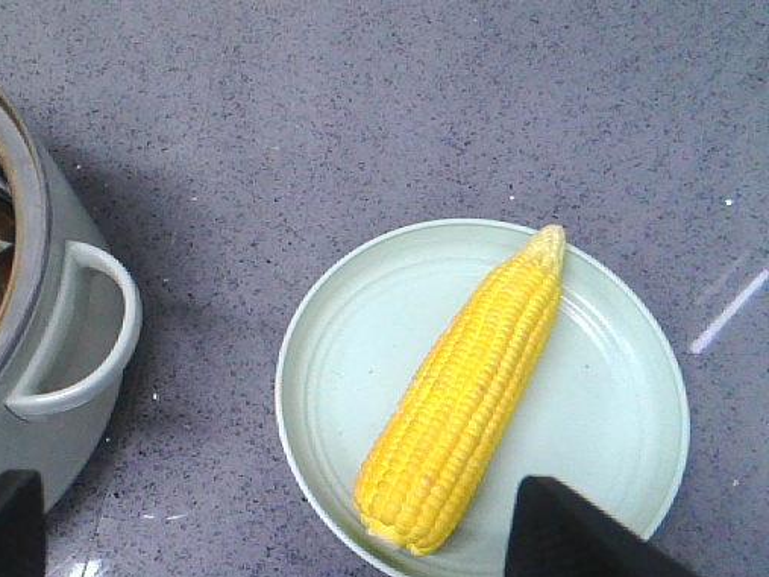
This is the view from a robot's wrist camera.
how wide the corn near [423, 469] is (inches)? Answer: 1.9
Before I go further, how long is the corn near [423, 469] (inches)? Answer: 7.1
Between the pot and the white plate, which is further from where the shot was taken? Answer: white plate
